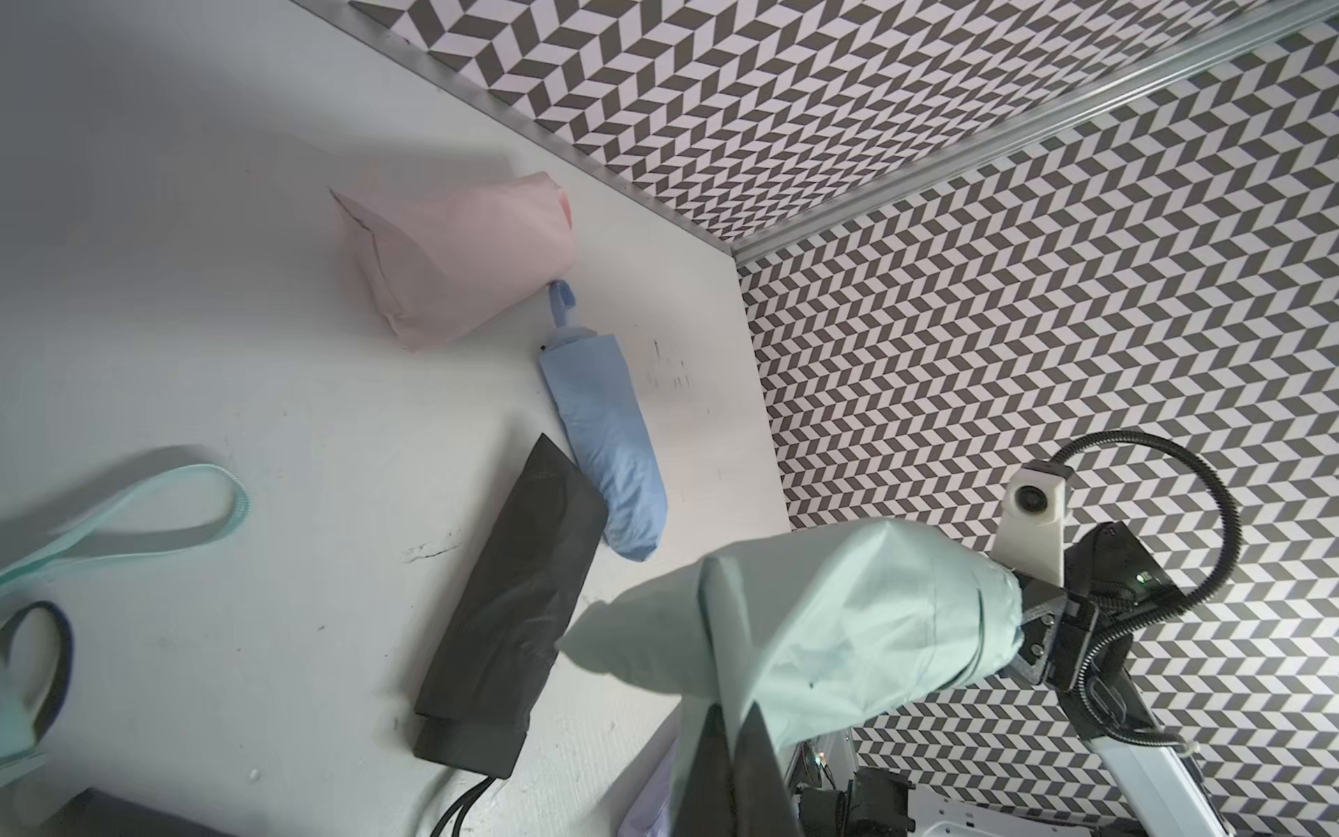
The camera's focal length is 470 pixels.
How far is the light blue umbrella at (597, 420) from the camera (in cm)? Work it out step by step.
Real size ≈ 6.2 cm
Endpoints: (565, 433), (639, 405)
Apparent size = sqrt((639 - 565)^2 + (433 - 405)^2) = 79 px
Depth = focal length * real size / apparent size = 470 * 6.2 / 79 = 36.9 cm
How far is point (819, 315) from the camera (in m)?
0.802
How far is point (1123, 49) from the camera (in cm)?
53.5
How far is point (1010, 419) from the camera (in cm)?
70.6
